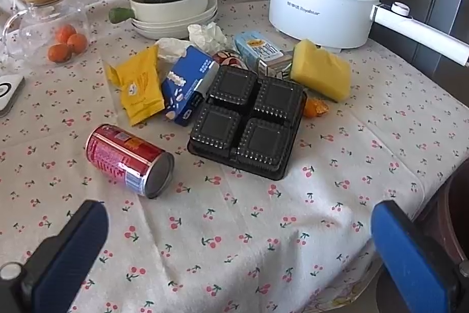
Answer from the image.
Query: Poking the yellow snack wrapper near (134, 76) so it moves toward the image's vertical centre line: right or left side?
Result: left
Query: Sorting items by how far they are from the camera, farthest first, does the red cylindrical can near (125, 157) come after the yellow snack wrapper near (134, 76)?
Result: yes
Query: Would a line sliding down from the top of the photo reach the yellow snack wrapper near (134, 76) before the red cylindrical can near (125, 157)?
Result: yes
